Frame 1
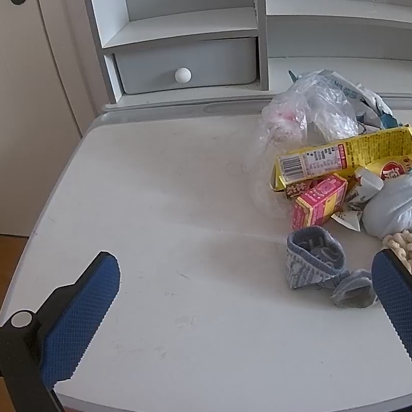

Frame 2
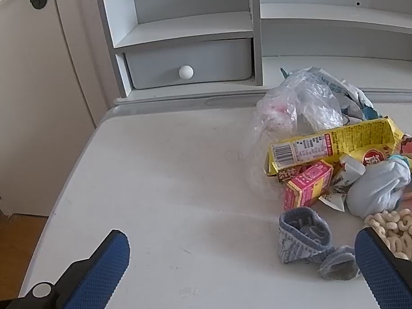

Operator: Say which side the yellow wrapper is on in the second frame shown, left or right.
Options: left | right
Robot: right
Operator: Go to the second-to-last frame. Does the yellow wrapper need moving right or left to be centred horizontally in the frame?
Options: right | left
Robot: left
